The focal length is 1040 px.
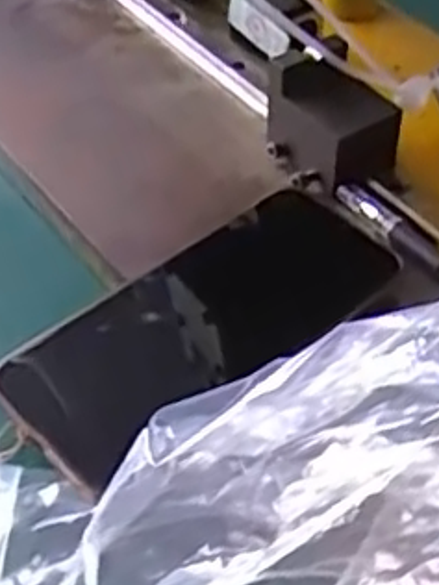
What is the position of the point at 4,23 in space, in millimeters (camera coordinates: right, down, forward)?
(-118, -149, 577)

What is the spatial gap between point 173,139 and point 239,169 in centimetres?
3.9

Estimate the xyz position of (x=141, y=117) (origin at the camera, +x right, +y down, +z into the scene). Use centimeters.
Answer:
(-3.8, -8.6, 51.1)

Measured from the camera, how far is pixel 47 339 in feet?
1.358

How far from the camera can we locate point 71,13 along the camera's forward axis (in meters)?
0.584

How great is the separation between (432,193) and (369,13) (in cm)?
17.8

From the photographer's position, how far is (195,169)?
48.3cm

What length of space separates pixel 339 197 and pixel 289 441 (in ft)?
0.560

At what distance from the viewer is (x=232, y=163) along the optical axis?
1.608 ft

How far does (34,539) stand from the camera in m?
0.373

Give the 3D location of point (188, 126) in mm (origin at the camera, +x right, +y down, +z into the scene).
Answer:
(-16, -82, 513)

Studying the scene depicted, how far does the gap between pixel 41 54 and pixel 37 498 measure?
26.2 cm

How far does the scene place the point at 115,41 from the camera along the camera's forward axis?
1.850 feet

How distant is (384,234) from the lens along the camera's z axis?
0.453 metres

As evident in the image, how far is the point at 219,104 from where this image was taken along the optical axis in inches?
20.86

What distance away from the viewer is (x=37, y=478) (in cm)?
39.0
